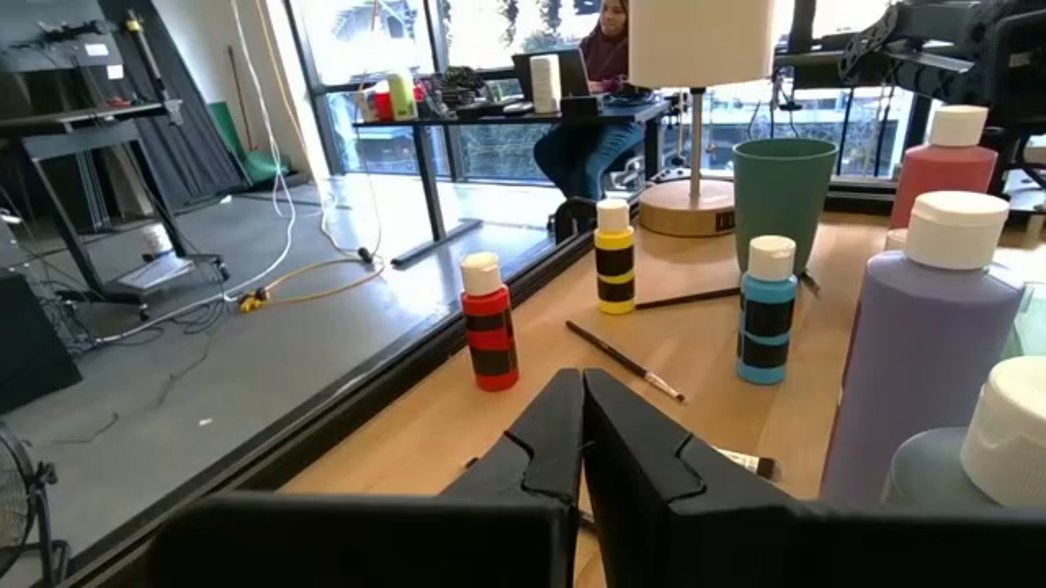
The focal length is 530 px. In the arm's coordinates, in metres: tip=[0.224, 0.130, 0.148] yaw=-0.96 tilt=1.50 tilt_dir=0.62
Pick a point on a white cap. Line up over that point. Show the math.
White cap: pixel (956, 222)
Spot straight below the gripper: below the image
Gap right in the image ≈ 0.139 m
Gap up in the image ≈ 0.086 m
Image right, in the arm's axes = (cos(yaw), sin(yaw)) = (cos(-0.96), sin(-0.96)) = (0.574, -0.819)
Image up, in the arm's axes = (-sin(yaw), cos(yaw)) = (0.819, 0.574)
Move = gap right * image right + gap up * image up = 0.139 * (0.574, -0.819) + 0.086 * (0.819, 0.574) = (0.150, -0.064) m
New position = tip + move = (0.224, 0.130) + (0.150, -0.064) = (0.374, 0.066) m
Distance to move = sqrt(0.150^2 + (-0.064)^2) = 0.163 m
Already lined up (within 0.02 m)? 0.163 >= 0.02, so no
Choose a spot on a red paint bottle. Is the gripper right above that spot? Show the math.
Red paint bottle: pixel (484, 299)
Spot straight below the gripper: below the image
Gap right in the image ≈ -0.047 m
Gap up in the image ≈ 0.236 m
Image right, in the arm's axes = (cos(yaw), sin(yaw)) = (cos(-0.96), sin(-0.96)) = (0.574, -0.819)
Image up, in the arm's axes = (-sin(yaw), cos(yaw)) = (0.819, 0.574)
Move = gap right * image right + gap up * image up = -0.047 * (0.574, -0.819) + 0.236 * (0.819, 0.574) = (0.166, 0.174) m
New position = tip + move = (0.224, 0.130) + (0.166, 0.174) = (0.390, 0.304) m
Distance to move = sqrt(0.166^2 + 0.174^2) = 0.240 m
Lined up (within 0.02 m)? 0.240 >= 0.02, so no
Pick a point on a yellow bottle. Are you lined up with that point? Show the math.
Yellow bottle: pixel (615, 253)
Spot straight below the gripper: below the image
Gap right in the image ≈ 0.055 m
Gap up in the image ≈ 0.335 m
Image right, in the arm's axes = (cos(yaw), sin(yaw)) = (cos(-0.96), sin(-0.96)) = (0.574, -0.819)
Image up, in the arm's axes = (-sin(yaw), cos(yaw)) = (0.819, 0.574)
Move = gap right * image right + gap up * image up = 0.055 * (0.574, -0.819) + 0.335 * (0.819, 0.574) = (0.306, 0.147) m
New position = tip + move = (0.224, 0.130) + (0.306, 0.147) = (0.530, 0.277) m
Distance to move = sqrt(0.306^2 + 0.147^2) = 0.339 m
Lined up (within 0.02 m)? 0.339 >= 0.02, so no
